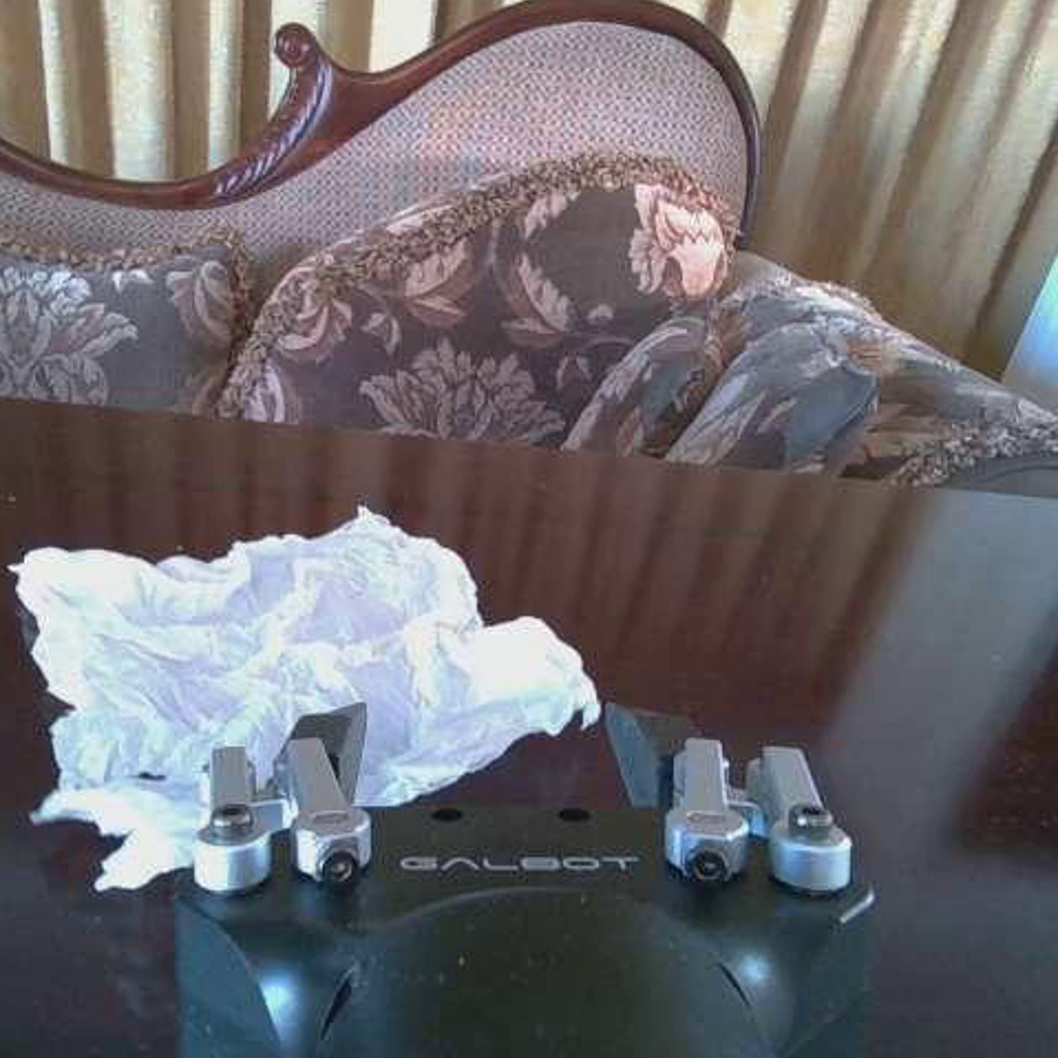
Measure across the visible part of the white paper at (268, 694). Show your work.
Physical size ~ 14.7 cm
Edges: (57, 721), (577, 656)
Size in pixels = sqrt((577 - 57)**2 + (721 - 656)**2) = 524 px
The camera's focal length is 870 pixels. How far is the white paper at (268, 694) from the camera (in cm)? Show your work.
Distance from the camera = focal length * physical size / size in pixels = 870 * 14.7 / 524 = 24.4 cm
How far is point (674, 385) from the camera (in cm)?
100.2
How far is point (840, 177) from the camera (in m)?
2.06
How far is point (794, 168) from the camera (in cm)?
204.6
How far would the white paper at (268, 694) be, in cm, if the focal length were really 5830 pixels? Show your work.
Distance from the camera = focal length * physical size / size in pixels = 5830 * 14.7 / 524 = 163.6 cm
